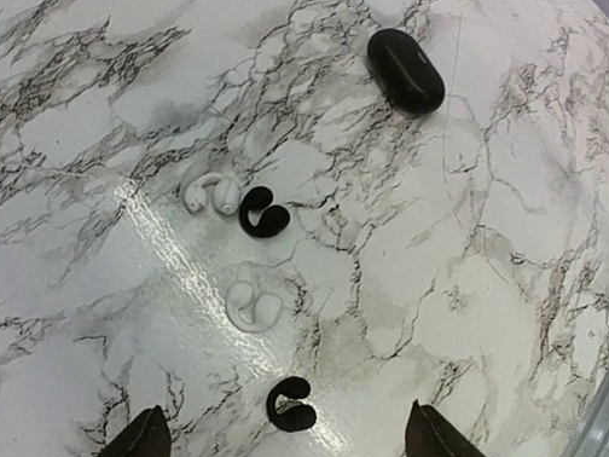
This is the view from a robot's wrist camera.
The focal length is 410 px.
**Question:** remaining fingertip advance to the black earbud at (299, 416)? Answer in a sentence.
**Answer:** To be level with the black earbud at (299, 416), the gripper must still advance 6.0 cm.

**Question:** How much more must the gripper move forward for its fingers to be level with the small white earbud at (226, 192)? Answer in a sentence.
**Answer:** In the pointing direction, the distance still to close between the jaws and the small white earbud at (226, 192) is 13.1 cm.

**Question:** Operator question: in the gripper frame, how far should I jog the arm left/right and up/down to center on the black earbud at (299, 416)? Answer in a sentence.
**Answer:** To line the gripper up with the black earbud at (299, 416) in its own frame, it should move 0.6 cm to the right and 7.1 cm down.

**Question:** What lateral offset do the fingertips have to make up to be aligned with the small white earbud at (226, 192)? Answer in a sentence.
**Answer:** The lateral shift required before the jaws line up with the small white earbud at (226, 192) is 3.1 cm to the left.

